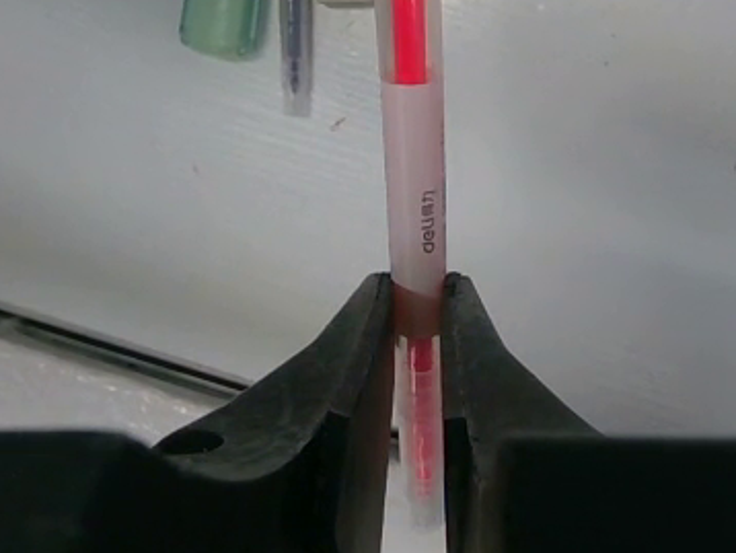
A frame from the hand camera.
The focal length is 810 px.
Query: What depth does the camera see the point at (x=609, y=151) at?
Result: 28.1 cm
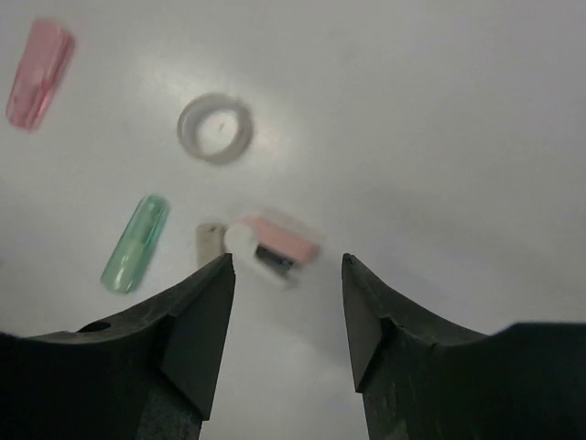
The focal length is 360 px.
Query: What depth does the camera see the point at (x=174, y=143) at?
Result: 28.1 cm
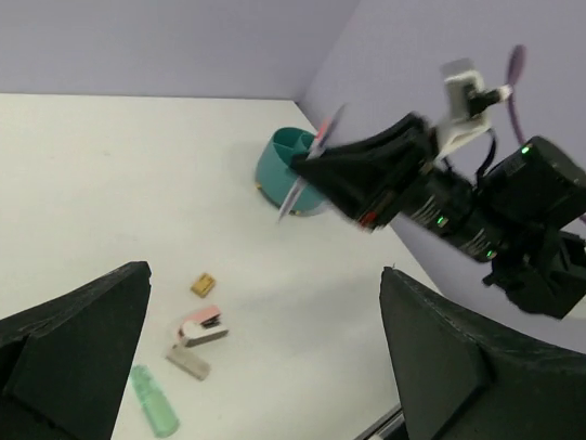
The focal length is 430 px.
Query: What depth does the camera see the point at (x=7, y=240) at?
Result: 50.8 cm
